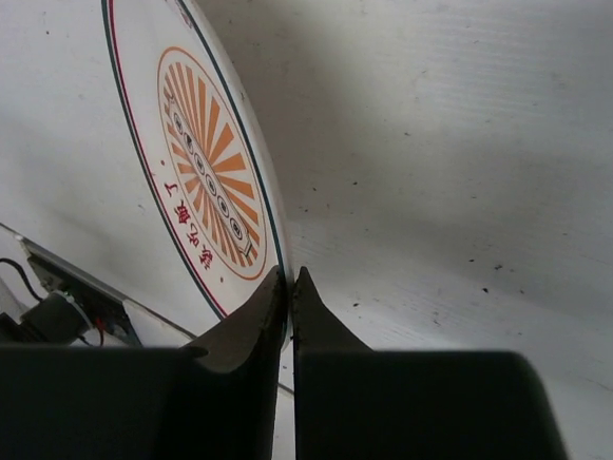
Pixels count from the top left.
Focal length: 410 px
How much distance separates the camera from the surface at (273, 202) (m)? 0.130
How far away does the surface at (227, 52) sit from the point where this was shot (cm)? 18.5
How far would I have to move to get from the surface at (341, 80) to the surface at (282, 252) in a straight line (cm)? 7.6
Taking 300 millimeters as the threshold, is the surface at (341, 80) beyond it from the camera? no
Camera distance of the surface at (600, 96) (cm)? 12.0
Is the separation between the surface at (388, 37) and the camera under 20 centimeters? yes
